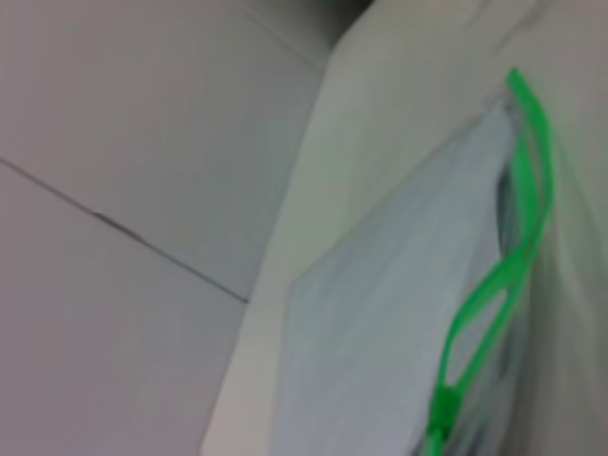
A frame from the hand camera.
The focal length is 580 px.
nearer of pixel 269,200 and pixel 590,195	pixel 590,195
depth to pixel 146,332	0.510 m
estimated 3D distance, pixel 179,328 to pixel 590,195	0.369 m
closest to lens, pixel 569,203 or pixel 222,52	pixel 569,203
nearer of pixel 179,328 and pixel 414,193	pixel 414,193
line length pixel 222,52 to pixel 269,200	0.204 m
